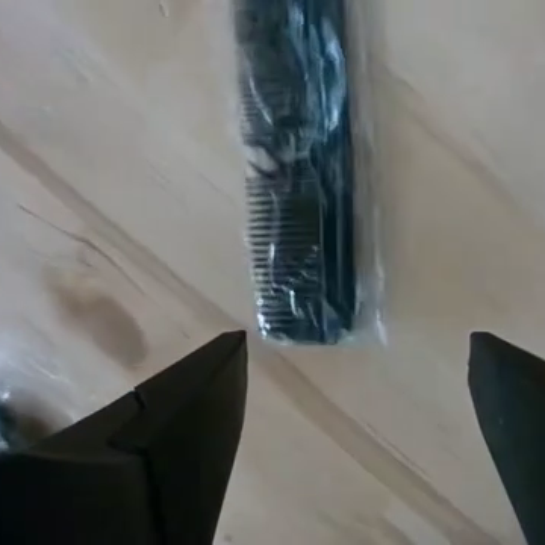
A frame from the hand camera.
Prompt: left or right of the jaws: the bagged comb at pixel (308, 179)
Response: For the bagged comb at pixel (308, 179), it's left.

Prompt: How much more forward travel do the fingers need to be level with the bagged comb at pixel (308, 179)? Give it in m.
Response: Looks like 0.045 metres.

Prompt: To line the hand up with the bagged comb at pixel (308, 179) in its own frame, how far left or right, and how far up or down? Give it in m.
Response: The gripper should go 0.014 metres left and 0.034 metres up.

